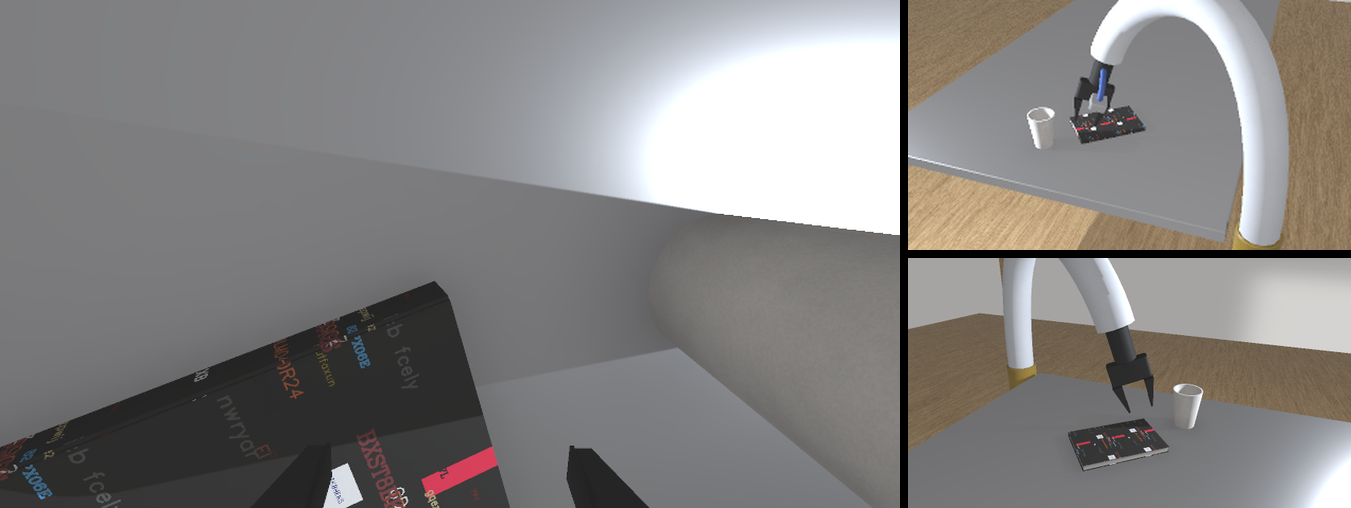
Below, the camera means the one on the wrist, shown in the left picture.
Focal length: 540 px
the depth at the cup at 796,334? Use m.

0.121 meters

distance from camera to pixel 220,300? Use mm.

133 millimeters

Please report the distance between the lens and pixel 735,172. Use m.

0.173 meters

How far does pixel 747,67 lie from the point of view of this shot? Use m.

0.164 meters

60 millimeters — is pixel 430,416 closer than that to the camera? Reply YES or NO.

NO

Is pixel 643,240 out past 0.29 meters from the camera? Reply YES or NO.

NO

